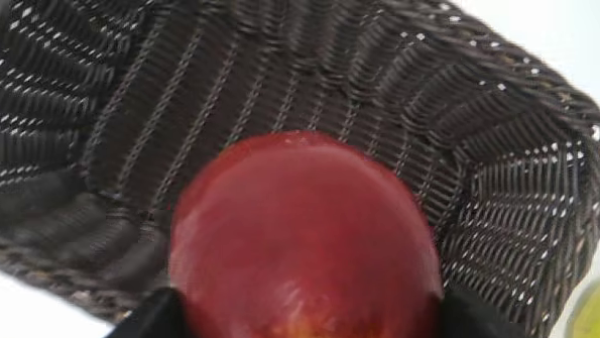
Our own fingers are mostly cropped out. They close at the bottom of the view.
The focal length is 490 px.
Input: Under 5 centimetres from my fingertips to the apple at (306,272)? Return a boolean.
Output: True
